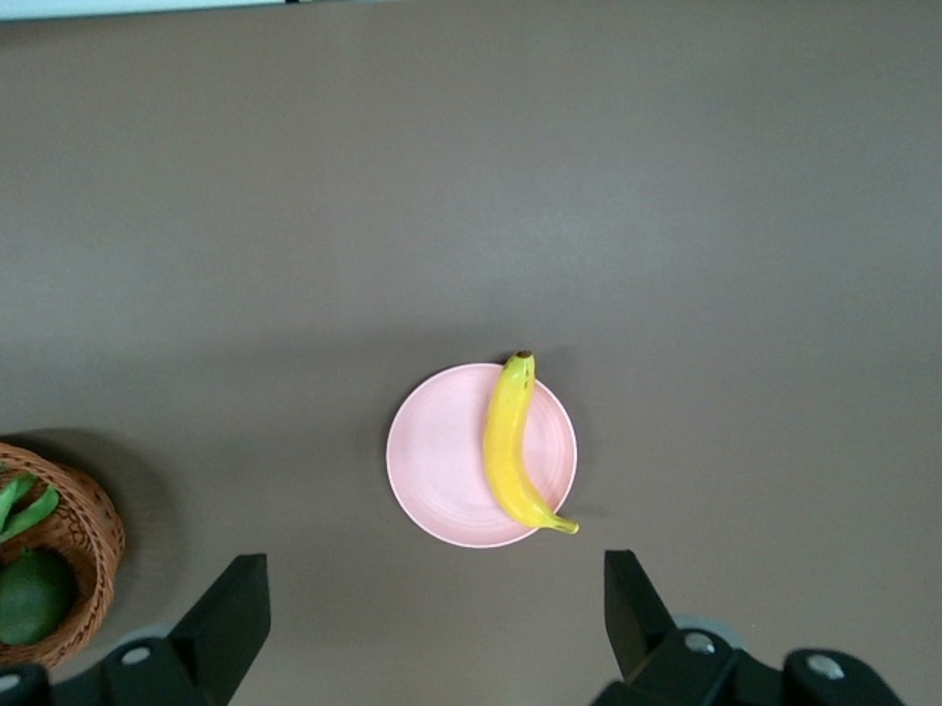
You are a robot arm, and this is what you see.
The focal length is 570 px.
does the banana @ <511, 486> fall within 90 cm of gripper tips yes
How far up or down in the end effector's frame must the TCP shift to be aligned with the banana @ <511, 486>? down by 0.124 m
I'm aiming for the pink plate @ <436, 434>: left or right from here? left
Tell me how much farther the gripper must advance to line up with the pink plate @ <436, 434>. 0.434 m
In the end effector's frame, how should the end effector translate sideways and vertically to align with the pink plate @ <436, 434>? left by 0.026 m, then down by 0.075 m
